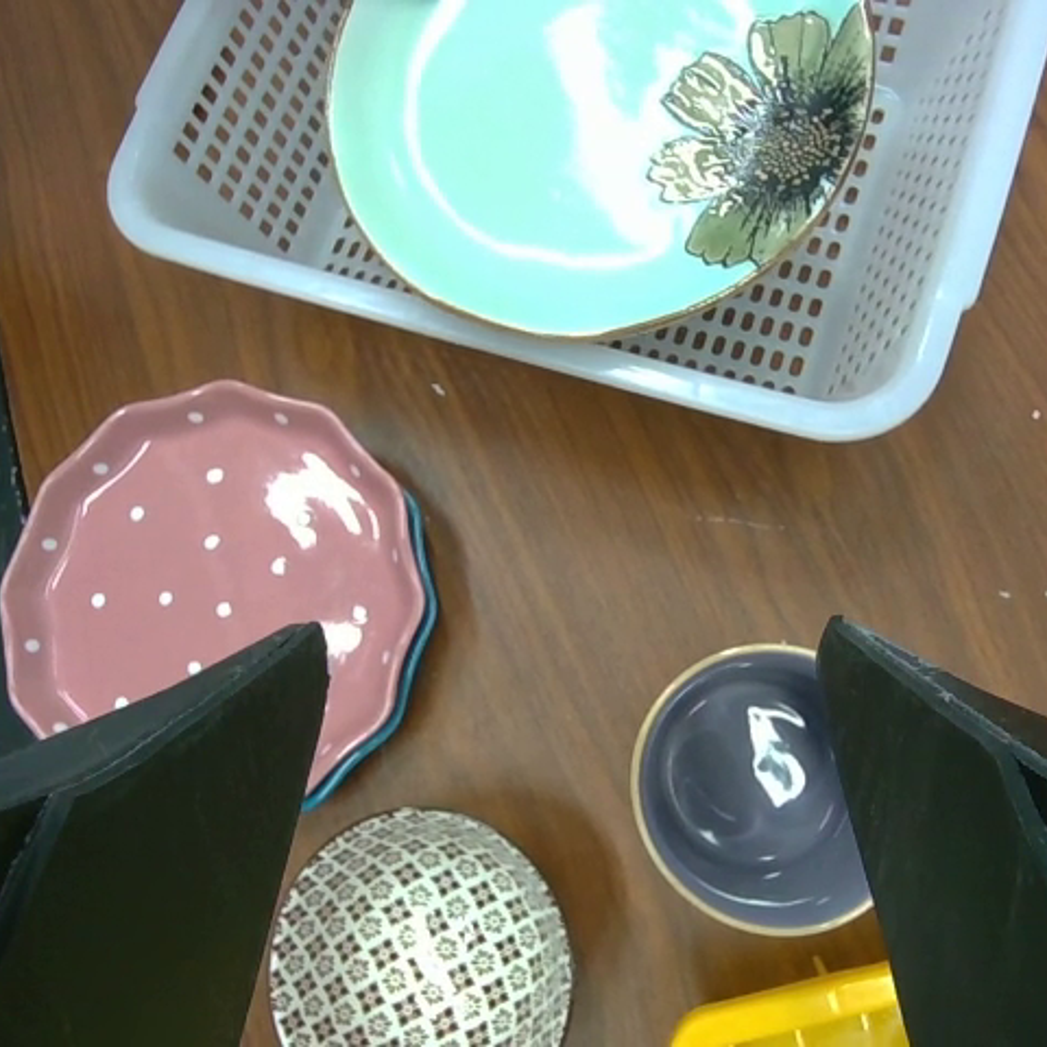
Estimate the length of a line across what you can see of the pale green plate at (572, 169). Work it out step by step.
Physical span ≈ 18.1 cm
Opposite edges: (337, 169), (847, 169)
Apparent span = 847 − 337 = 510 px
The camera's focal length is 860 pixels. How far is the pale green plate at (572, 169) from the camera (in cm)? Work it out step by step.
Distance from the camera = focal length × physical span / apparent span = 860 × 18.1 / 510 = 30.5 cm
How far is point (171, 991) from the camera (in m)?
0.094
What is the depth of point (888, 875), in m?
0.116
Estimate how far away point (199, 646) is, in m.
0.390
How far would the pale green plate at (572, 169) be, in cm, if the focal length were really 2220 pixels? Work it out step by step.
Distance from the camera = focal length × physical span / apparent span = 2220 × 18.1 / 510 = 78.8 cm
